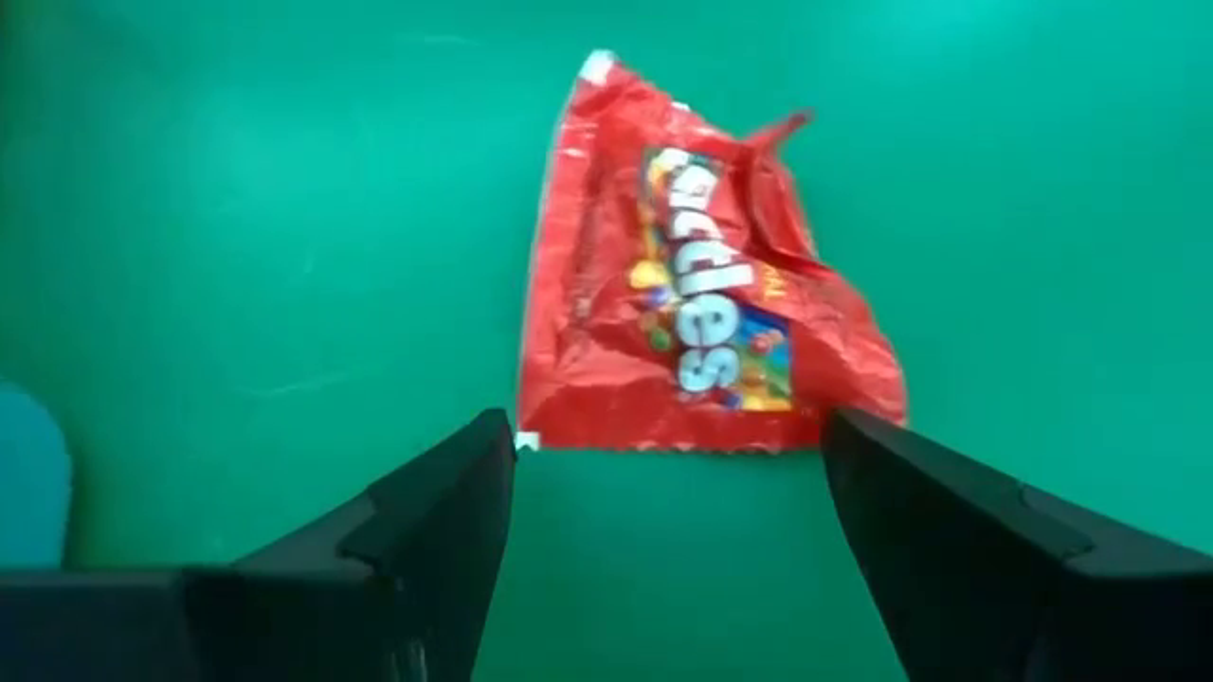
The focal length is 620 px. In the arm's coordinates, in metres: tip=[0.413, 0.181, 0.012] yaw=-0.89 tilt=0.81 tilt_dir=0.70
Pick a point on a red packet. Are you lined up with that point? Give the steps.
Red packet: pixel (702, 338)
Where the gripper would land, going straight down: (660, 463)
Offset right in the image ≈ 0.008 m
Offset up in the image ≈ 0.019 m
Image right, in the arm's axes = (cos(yaw), sin(yaw)) = (cos(-0.89), sin(-0.89)) = (0.629, -0.777)
Image up, in the arm's axes = (-sin(yaw), cos(yaw)) = (0.777, 0.629)
Move = offset right * image right + offset up * image up = 0.008 * (0.629, -0.777) + 0.019 * (0.777, 0.629) = (0.020, 0.006) m
New position = tip + move = (0.413, 0.181) + (0.020, 0.006) = (0.433, 0.187) m
Distance to move = sqrt(0.020^2 + 0.006^2) = 0.021 m
Lined up (within 0.02 m)? 0.021 >= 0.02, so no
